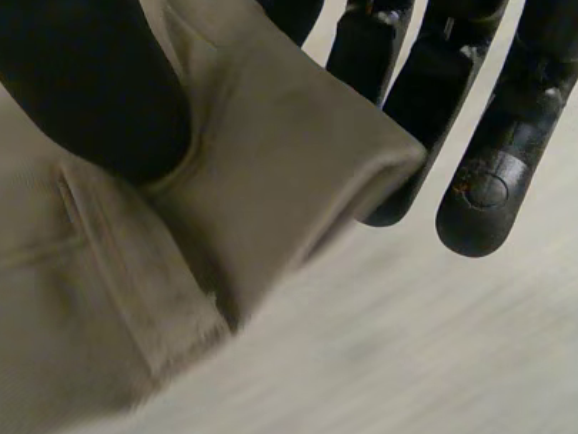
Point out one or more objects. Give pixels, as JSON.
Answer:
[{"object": "waistband", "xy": [267, 146]}]

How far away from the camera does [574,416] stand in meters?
0.46

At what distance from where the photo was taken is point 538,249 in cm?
50.5

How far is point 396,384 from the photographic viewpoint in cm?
47.2

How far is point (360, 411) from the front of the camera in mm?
466

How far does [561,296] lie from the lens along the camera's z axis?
0.49m

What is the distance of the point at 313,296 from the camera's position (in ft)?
1.65

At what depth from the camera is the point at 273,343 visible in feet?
1.60

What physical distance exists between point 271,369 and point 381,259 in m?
0.14

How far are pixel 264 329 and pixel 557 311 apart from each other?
0.26 metres

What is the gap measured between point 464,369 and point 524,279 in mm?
99

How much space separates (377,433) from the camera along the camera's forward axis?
18.08 inches

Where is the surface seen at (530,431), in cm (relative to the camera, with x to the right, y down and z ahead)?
(20.1, 17.9, 45.3)

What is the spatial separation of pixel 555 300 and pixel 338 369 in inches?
7.96

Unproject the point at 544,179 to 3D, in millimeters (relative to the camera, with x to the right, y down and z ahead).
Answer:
(243, -36, 528)
